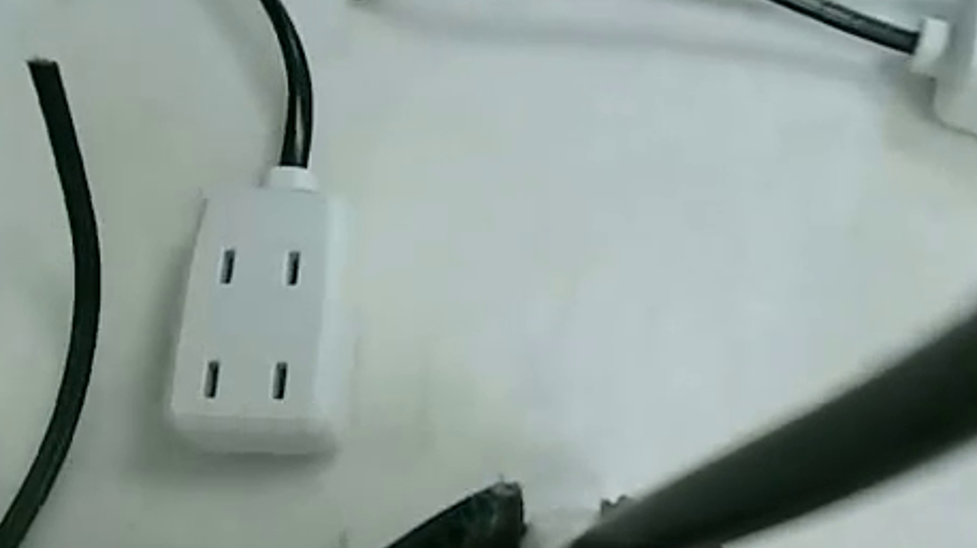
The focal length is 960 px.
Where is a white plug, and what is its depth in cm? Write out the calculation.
Position in the image: (265, 342)
Edge pixels: (250, 451), (290, 168)
Apparent span = √((290 - 250)² + (451 - 168)²) = 286 px
True span ≈ 5.4 cm
Depth = focal length · true span / apparent span = 960 · 5.4 / 286 = 18.1 cm
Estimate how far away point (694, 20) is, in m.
0.213
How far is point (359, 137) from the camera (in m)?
0.204
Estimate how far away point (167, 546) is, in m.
0.181
